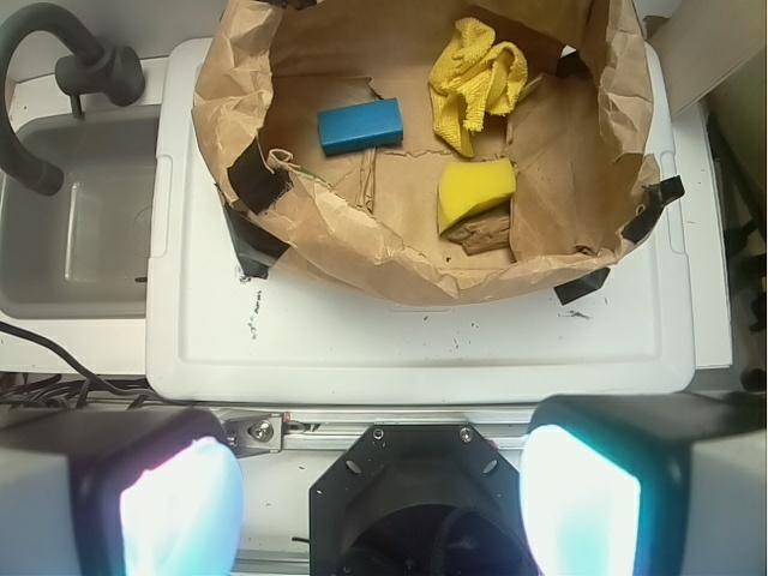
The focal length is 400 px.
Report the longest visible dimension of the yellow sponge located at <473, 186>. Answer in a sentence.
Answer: End to end, the yellow sponge located at <473, 186> spans about 5.5 cm.
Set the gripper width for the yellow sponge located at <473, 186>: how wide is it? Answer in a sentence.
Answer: The yellow sponge located at <473, 186> has a width of 3.8 cm.
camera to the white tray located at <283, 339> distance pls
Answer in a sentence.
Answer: The depth of the white tray located at <283, 339> is 28.8 cm.
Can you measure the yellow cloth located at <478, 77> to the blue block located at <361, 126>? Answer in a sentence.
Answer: The Euclidean distance from the yellow cloth located at <478, 77> to the blue block located at <361, 126> measures 8.5 cm.
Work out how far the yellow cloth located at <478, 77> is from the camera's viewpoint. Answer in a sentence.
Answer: The distance from the camera to the yellow cloth located at <478, 77> is 26.0 cm.
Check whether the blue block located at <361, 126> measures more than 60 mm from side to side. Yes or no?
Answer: No.
